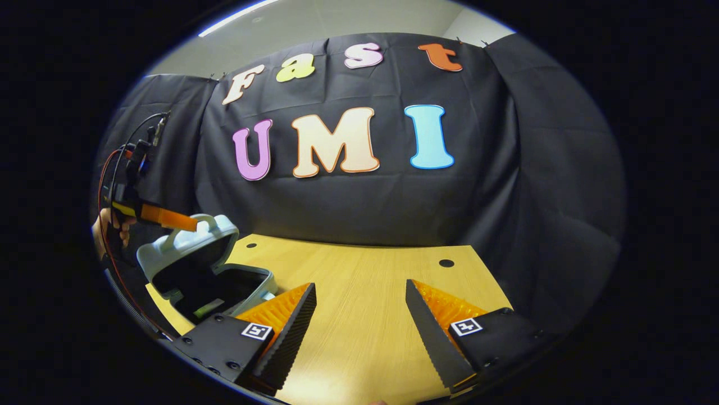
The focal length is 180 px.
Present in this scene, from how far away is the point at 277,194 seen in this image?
2.415 feet

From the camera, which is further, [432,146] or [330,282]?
[432,146]

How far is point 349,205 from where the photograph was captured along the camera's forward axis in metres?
0.711

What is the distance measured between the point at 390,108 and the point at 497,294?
82.1 cm

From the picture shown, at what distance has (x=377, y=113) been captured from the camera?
0.619 metres

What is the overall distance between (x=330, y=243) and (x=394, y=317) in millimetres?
485

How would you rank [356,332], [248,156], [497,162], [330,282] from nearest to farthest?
[356,332] → [330,282] → [497,162] → [248,156]

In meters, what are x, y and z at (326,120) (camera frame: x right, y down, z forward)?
(-0.138, -0.406, 0.646)

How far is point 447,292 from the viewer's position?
0.409m

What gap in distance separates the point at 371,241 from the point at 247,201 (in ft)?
2.073

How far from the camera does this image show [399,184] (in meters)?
0.665

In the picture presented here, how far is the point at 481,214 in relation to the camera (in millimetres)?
649

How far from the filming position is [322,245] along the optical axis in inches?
29.45

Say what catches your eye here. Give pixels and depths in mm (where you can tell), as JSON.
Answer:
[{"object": "suitcase", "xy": [194, 242]}, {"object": "table", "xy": [365, 270], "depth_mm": 562}]

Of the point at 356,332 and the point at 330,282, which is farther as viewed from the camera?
the point at 330,282

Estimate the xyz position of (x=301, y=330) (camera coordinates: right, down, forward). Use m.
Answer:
(-0.040, 0.095, 0.090)

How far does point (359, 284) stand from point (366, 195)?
1.224ft

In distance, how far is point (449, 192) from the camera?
2.101ft
